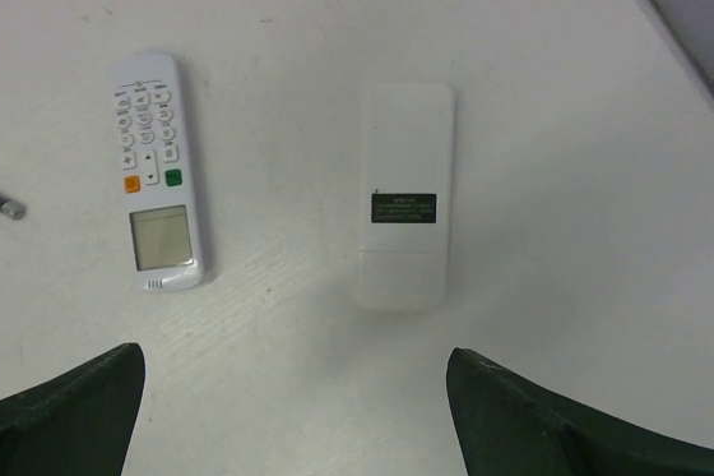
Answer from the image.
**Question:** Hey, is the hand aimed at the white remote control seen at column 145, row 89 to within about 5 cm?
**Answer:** no

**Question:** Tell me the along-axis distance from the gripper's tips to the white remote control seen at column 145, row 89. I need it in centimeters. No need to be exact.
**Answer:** 20 cm

